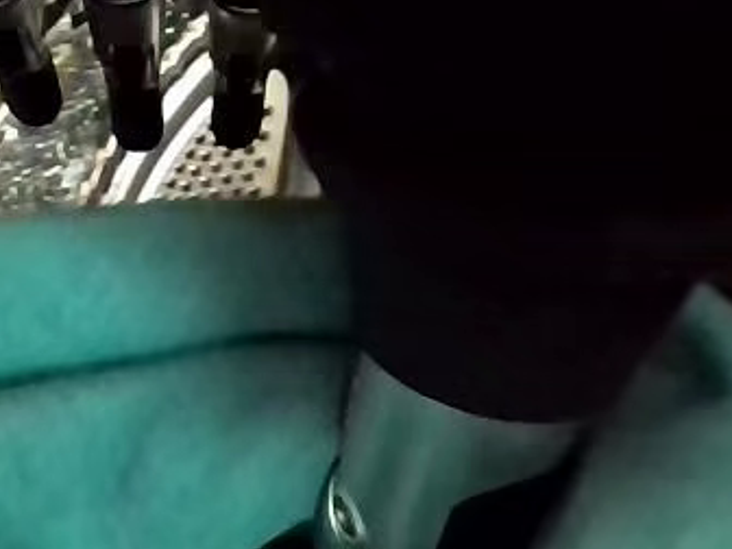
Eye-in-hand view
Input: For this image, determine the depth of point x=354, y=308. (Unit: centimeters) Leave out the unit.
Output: 9.0
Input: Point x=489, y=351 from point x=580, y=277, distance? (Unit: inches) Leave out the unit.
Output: 0.6
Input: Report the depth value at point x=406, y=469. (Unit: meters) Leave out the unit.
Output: 0.093
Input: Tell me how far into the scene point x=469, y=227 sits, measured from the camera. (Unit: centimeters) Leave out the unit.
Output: 7.0
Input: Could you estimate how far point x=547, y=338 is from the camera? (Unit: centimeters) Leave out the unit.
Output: 7.7
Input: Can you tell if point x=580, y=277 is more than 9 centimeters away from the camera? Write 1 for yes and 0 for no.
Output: 0
